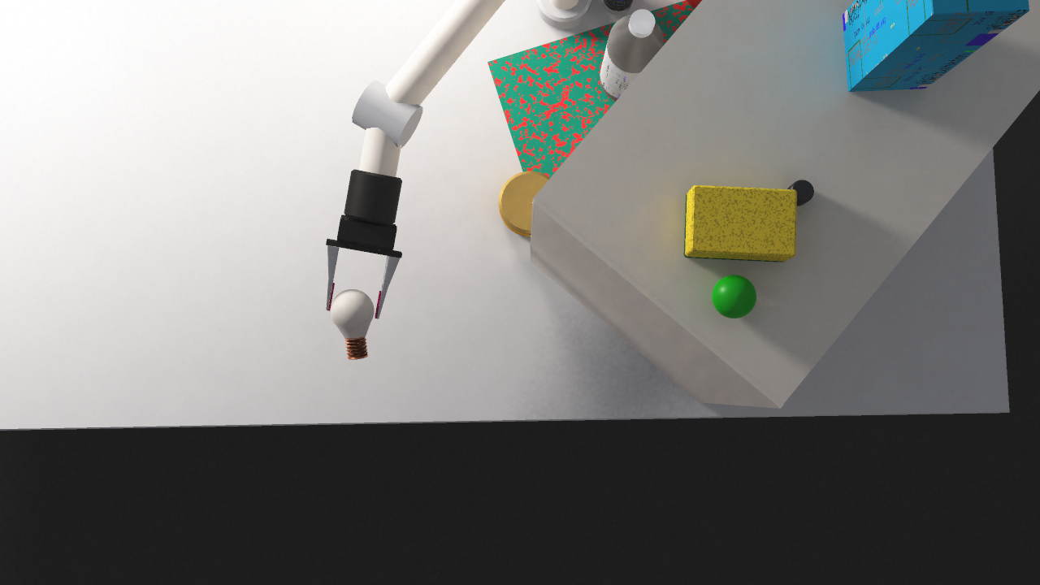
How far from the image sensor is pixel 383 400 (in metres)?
1.369

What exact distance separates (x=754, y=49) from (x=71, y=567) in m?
1.866

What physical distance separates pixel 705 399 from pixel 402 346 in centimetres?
40.8

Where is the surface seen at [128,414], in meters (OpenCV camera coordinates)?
(-0.526, 0.164, 1.368)

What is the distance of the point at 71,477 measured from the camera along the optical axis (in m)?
2.184

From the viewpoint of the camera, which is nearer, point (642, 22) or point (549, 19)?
point (642, 22)

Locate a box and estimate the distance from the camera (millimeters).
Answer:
[918,38], 818 millimeters

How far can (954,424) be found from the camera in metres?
2.188

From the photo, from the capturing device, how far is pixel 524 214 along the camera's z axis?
1355 millimetres

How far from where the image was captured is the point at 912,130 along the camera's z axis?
37.80 inches

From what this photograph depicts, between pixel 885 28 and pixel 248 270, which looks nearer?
pixel 885 28

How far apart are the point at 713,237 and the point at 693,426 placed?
1337mm

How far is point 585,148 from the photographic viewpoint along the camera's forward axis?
3.148ft

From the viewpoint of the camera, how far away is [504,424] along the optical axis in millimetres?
2191

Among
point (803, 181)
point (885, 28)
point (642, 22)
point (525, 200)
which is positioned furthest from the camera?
point (525, 200)

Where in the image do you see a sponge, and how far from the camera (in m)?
(740, 223), 0.912 m

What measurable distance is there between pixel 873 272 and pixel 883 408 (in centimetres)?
48.0

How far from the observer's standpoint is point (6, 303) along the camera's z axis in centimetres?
138.3

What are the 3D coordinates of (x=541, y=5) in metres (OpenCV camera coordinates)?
(0.029, -0.391, 1.385)
